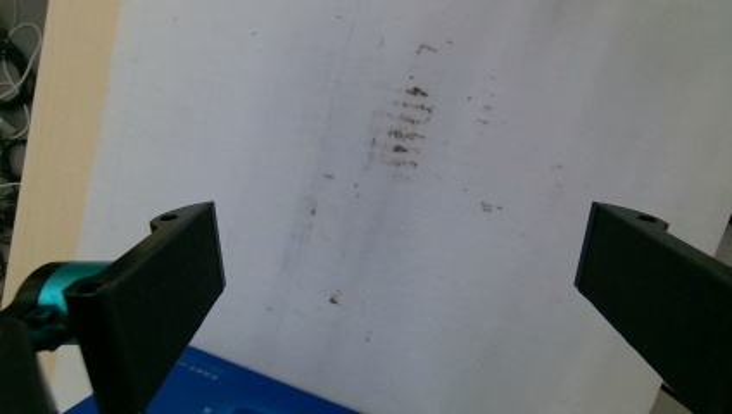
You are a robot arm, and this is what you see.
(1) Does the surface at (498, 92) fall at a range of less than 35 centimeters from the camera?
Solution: Yes
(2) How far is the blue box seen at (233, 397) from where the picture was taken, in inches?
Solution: 11.3 inches
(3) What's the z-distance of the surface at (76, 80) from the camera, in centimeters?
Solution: 34.0 centimeters
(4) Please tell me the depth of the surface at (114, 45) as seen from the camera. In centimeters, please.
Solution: 32.0 centimeters
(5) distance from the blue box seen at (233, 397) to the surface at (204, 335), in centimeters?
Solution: 6.9 centimeters
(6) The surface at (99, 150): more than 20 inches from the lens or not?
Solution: No
